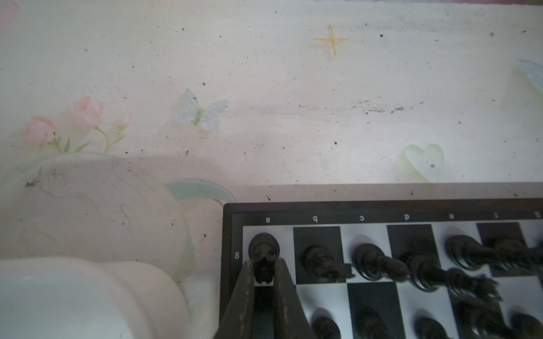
Input: The chessboard near 445,271 should sit in the middle of the final image. Adding canvas is not allowed, only trimming: which side, left or right?
A) left
B) right
Output: A) left
Input: If you were aiming the camera, would you swing it right or left to put the chessboard near 445,271 dead centre?
A) right
B) left
Output: A) right
Input: Which way should the camera pan to push the board near 411,226 out of the frame as quickly as possible: right or left?
A) right
B) left
Output: B) left
